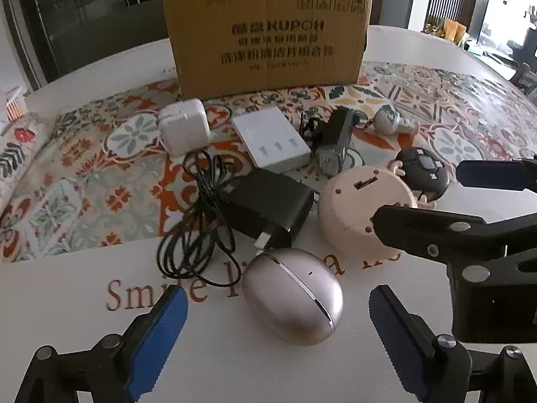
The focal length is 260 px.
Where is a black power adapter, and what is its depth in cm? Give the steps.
Location: (268, 206)
Edges: (233, 189), (300, 227)
Span in the image = √((300 − 233)² + (227 − 189)²) = 77 px
Real span ≈ 5.2 cm
Distance from the camera = focal length × real span / span in the image = 260 × 5.2 / 77 = 17.6 cm
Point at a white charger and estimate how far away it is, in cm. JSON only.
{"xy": [184, 128], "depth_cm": 21.8}
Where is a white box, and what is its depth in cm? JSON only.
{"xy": [277, 147], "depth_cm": 22.1}
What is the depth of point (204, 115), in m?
0.22
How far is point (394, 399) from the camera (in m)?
0.12
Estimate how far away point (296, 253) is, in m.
0.16
